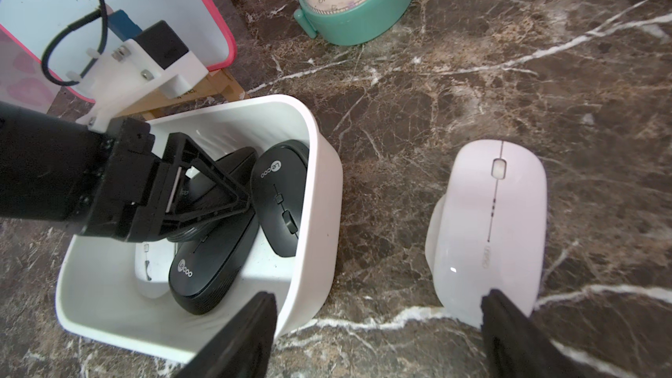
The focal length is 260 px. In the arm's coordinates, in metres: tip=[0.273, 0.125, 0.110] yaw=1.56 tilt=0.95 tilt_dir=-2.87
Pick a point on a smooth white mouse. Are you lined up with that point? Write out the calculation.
Smooth white mouse: at (488, 225)
Where the gripper would land if lowered vertically: (427, 299)
Error right in the picture ~ 0.044 m
Error up in the picture ~ 0.037 m
Picture right, in the arm's axes = (cos(yaw), sin(yaw)) = (cos(1.56), sin(1.56)) = (0.011, 1.000)
Picture up, in the arm's axes = (-sin(yaw), cos(yaw)) = (-1.000, 0.011)
Move = error right * picture right + error up * picture up = 0.044 * (0.011, 1.000) + 0.037 * (-1.000, 0.011) = (-0.037, 0.044) m
Target = tip + move = (0.273, 0.125) + (-0.037, 0.044) = (0.236, 0.169) m
Distance to move = sqrt((-0.037)**2 + 0.044**2) = 0.057 m
Lined up (within 0.02 m)? 0.057 >= 0.02, so no
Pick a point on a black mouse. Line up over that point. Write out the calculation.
Black mouse: at (279, 174)
Where the gripper would land if lowered vertically: (427, 299)
Error right in the picture ~ -0.109 m
Error up in the picture ~ 0.085 m
Picture right, in the arm's axes = (cos(yaw), sin(yaw)) = (cos(1.56), sin(1.56)) = (0.011, 1.000)
Picture up, in the arm's axes = (-sin(yaw), cos(yaw)) = (-1.000, 0.011)
Move = error right * picture right + error up * picture up = -0.109 * (0.011, 1.000) + 0.085 * (-1.000, 0.011) = (-0.086, -0.108) m
Target = tip + move = (0.273, 0.125) + (-0.086, -0.108) = (0.187, 0.017) m
Distance to move = sqrt((-0.086)**2 + (-0.108)**2) = 0.138 m
Lined up before the move (within 0.02 m)? 0.138 >= 0.02, so no
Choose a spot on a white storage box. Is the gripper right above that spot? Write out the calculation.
White storage box: at (103, 310)
Where the gripper would land if lowered vertically: (427, 299)
Error right in the picture ~ -0.270 m
Error up in the picture ~ -0.012 m
Picture right, in the arm's axes = (cos(yaw), sin(yaw)) = (cos(1.56), sin(1.56)) = (0.011, 1.000)
Picture up, in the arm's axes = (-sin(yaw), cos(yaw)) = (-1.000, 0.011)
Move = error right * picture right + error up * picture up = -0.270 * (0.011, 1.000) + (-0.012) * (-1.000, 0.011) = (0.009, -0.270) m
Target = tip + move = (0.273, 0.125) + (0.009, -0.270) = (0.282, -0.145) m
Distance to move = sqrt(0.009**2 + (-0.270)**2) = 0.270 m
Lined up (within 0.02 m)? 0.270 >= 0.02, so no
